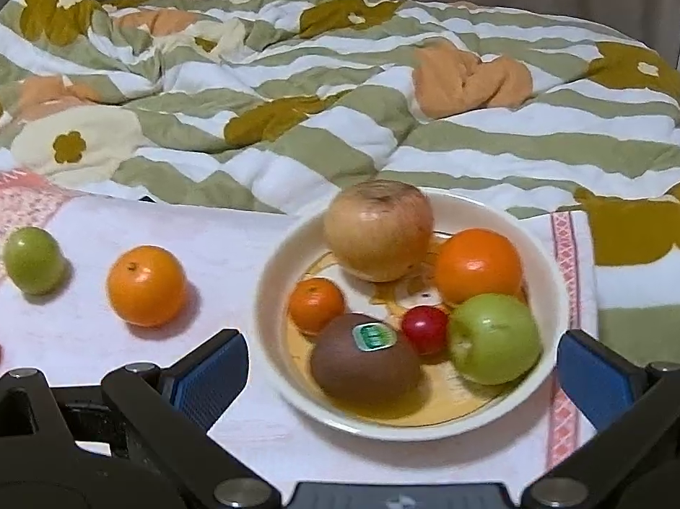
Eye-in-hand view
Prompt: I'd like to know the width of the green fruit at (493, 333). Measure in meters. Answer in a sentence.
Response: The width across the green fruit at (493, 333) works out to 0.052 metres.

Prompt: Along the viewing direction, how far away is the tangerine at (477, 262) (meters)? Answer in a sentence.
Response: The camera is separated from the tangerine at (477, 262) by 0.329 metres.

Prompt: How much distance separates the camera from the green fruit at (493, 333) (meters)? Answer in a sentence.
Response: From the lens, the green fruit at (493, 333) is about 0.282 metres away.

